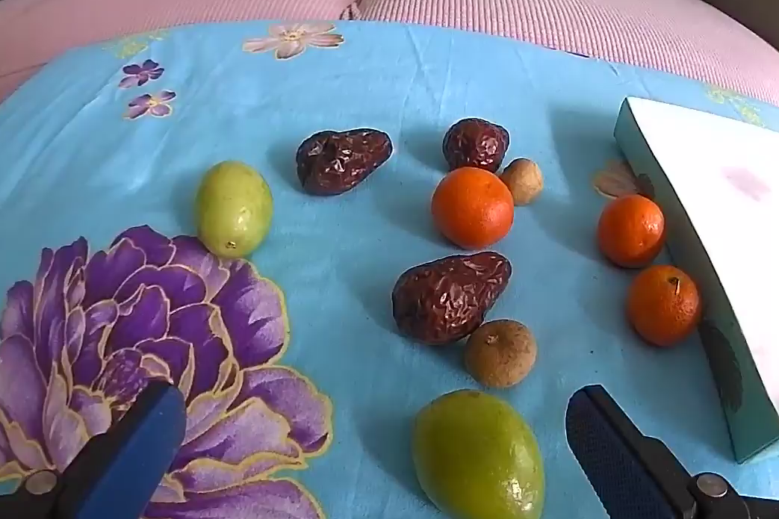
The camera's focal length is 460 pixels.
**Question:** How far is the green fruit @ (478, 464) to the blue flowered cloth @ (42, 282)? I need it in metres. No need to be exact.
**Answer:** My estimate is 0.21m.

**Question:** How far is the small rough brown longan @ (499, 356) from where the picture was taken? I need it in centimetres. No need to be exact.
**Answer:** Maybe 15cm.

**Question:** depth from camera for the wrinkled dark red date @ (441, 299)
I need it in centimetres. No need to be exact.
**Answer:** Close to 16cm.

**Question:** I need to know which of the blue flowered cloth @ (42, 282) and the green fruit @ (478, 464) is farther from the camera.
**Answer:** the blue flowered cloth

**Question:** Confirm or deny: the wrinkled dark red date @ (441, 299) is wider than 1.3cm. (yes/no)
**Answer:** yes

